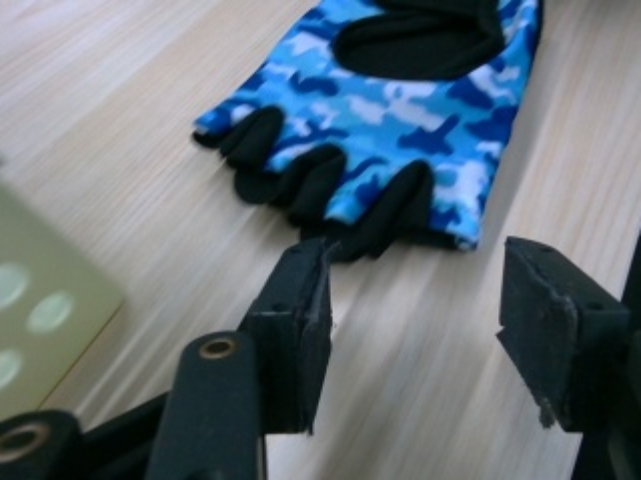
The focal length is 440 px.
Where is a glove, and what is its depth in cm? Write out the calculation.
Pixel: (359, 131)
Edge pixels: (195, 130), (509, 130)
Apparent size = 509 - 195 = 314 px
Real size ≈ 10.8 cm
Depth = focal length × real size / apparent size = 440 × 10.8 / 314 = 15.1 cm
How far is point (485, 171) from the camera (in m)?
0.136
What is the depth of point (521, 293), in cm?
8.7
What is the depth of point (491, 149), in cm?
14.0
